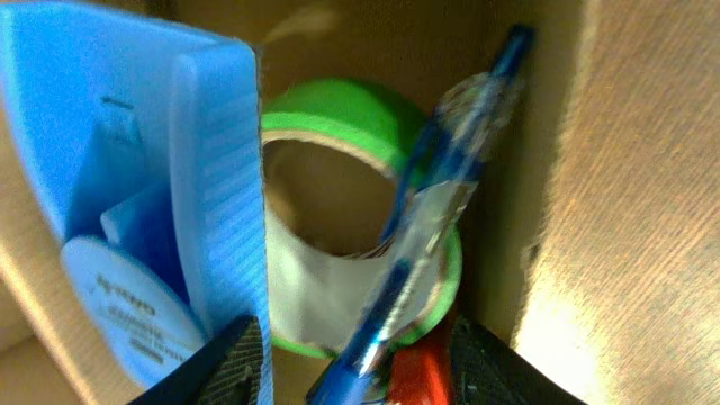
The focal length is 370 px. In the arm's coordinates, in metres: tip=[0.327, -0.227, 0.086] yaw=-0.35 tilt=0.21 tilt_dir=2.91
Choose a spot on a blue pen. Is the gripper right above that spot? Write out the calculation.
Blue pen: pixel (361, 356)
Spot straight below the gripper: (357, 332)
Gap right in the image: about 0.002 m
Gap up in the image: about 0.000 m
Image right, in the arm's axes = (cos(yaw), sin(yaw)) = (cos(-0.35), sin(-0.35)) = (0.939, -0.343)
Image up, in the arm's axes = (-sin(yaw), cos(yaw)) = (0.343, 0.939)
Move = gap right * image right + gap up * image up = 0.002 * (0.939, -0.343) + 0.000 * (0.343, 0.939) = (0.002, -0.001) m
New position = tip + move = (0.327, -0.227) + (0.002, -0.001) = (0.329, -0.228) m
Length of the move = sqrt(0.002^2 + (-0.001)^2) = 0.002 m
Lined up (within 0.02 m)? 0.002 < 0.02, so yes
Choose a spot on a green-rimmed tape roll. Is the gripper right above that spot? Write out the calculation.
Green-rimmed tape roll: pixel (343, 114)
Spot straight below the gripper: (357, 332)
Gap right in the image: about -0.011 m
Gap up in the image: about 0.049 m
Image right, in the arm's axes = (cos(yaw), sin(yaw)) = (cos(-0.35), sin(-0.35)) = (0.939, -0.343)
Image up, in the arm's axes = (-sin(yaw), cos(yaw)) = (0.343, 0.939)
Move = gap right * image right + gap up * image up = -0.011 * (0.939, -0.343) + 0.049 * (0.343, 0.939) = (0.006, 0.050) m
New position = tip + move = (0.327, -0.227) + (0.006, 0.050) = (0.333, -0.177) m
Length of the move = sqrt(0.006^2 + 0.050^2) = 0.050 m
Lined up (within 0.02 m)? 0.050 >= 0.02, so no
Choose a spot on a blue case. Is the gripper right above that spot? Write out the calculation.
Blue case: pixel (131, 88)
Spot straight below the gripper: (357, 332)
Gap right in the image: about -0.051 m
Gap up in the image: about 0.059 m
Image right, in the arm's axes = (cos(yaw), sin(yaw)) = (cos(-0.35), sin(-0.35)) = (0.939, -0.343)
Image up, in the arm's axes = (-sin(yaw), cos(yaw)) = (0.343, 0.939)
Move = gap right * image right + gap up * image up = -0.051 * (0.939, -0.343) + 0.059 * (0.343, 0.939) = (-0.028, 0.073) m
New position = tip + move = (0.327, -0.227) + (-0.028, 0.073) = (0.299, -0.154) m
Length of the move = sqrt((-0.028)^2 + 0.073^2) = 0.078 m
Lined up (within 0.02 m)? 0.078 >= 0.02, so no
